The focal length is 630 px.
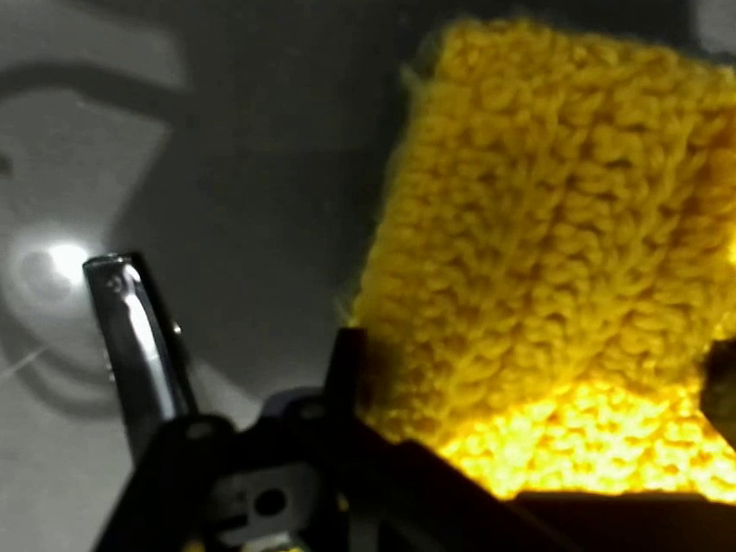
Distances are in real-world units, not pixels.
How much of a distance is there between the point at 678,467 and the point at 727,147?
77 millimetres

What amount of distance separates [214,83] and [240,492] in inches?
3.84

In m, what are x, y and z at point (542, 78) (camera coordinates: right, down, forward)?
(0.036, -0.041, 0.131)

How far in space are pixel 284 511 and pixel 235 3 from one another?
0.112 meters

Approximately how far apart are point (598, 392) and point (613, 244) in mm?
36

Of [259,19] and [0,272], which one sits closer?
[259,19]

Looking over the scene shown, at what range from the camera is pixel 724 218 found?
0.130m

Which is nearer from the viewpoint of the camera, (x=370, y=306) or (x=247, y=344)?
(x=370, y=306)

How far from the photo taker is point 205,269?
6.95 inches

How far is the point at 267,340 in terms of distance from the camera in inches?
7.12

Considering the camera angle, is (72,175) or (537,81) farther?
(72,175)

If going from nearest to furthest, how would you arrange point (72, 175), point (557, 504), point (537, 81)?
point (557, 504), point (537, 81), point (72, 175)

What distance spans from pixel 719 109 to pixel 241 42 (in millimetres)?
108

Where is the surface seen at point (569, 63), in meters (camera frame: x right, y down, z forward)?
(0.042, -0.044, 0.130)

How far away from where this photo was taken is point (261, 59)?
0.154m

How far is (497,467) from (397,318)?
0.045 meters

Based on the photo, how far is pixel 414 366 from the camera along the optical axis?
147mm

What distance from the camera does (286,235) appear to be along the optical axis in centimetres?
16.9

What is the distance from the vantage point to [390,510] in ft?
0.282

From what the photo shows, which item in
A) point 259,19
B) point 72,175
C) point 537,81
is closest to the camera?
point 537,81

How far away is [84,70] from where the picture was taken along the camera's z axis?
163 mm

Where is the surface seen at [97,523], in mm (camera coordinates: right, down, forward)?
(-88, 82, 216)

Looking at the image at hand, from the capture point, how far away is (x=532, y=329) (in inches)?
5.54
